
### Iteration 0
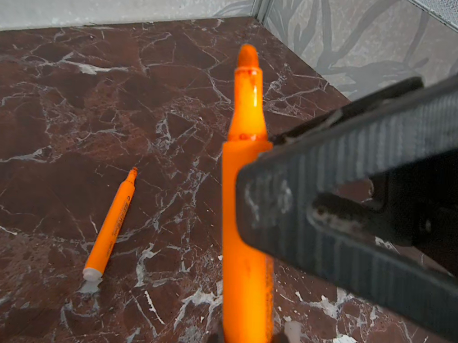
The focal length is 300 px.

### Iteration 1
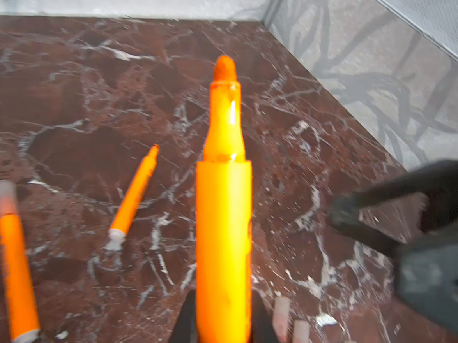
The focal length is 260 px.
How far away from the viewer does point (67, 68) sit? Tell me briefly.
That's 35.8 cm.
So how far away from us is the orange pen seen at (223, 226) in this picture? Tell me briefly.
Roughly 6.5 cm from the viewpoint.
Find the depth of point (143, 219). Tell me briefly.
Point (143, 219) sits about 28.6 cm away.
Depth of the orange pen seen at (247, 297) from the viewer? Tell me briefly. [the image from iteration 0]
Approximately 8.2 cm.
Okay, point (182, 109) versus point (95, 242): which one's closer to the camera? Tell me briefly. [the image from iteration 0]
Going with point (95, 242).
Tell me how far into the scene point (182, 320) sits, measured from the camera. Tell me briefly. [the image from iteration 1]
The depth is 7.2 cm.
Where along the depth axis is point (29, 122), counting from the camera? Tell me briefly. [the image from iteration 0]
It's 35.7 cm away.
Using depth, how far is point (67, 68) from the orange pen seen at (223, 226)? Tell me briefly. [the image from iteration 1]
I'd say 39.9 cm.
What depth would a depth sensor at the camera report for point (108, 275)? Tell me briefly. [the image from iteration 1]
It's about 24.6 cm away.
